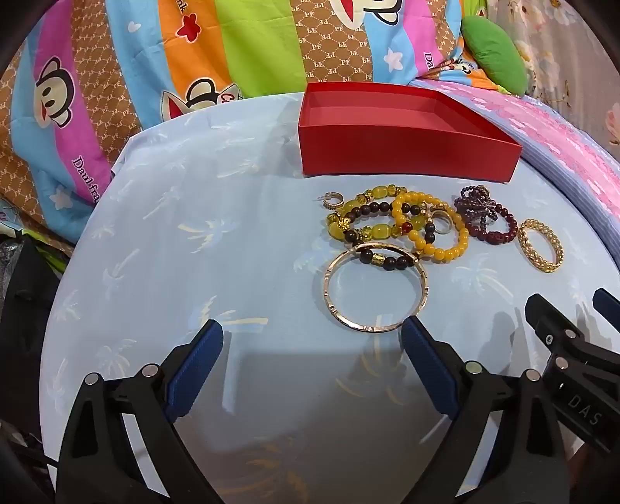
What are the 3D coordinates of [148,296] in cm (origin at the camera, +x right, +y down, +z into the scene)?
(-11.7, 3.3, 14.3)

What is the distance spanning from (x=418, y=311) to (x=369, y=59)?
0.487m

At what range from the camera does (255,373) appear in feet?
0.358

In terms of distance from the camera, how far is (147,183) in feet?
0.834

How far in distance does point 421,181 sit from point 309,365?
0.185 metres

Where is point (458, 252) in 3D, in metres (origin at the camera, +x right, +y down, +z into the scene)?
(0.101, 0.000, 0.139)

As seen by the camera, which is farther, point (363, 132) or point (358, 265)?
point (363, 132)

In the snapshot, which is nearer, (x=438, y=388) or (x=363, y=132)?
(x=438, y=388)

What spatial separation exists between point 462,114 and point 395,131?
0.214 metres

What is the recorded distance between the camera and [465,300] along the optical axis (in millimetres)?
122

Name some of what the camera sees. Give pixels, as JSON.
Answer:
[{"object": "thin bangle", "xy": [376, 287]}]

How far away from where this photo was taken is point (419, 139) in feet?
0.577

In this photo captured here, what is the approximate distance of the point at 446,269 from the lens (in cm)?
13.8

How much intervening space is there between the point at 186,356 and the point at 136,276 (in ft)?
0.400

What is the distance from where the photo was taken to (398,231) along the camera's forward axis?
0.506 ft

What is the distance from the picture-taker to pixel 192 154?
0.290 meters

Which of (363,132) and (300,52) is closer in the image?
(363,132)

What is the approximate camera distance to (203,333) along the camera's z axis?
3.75 inches
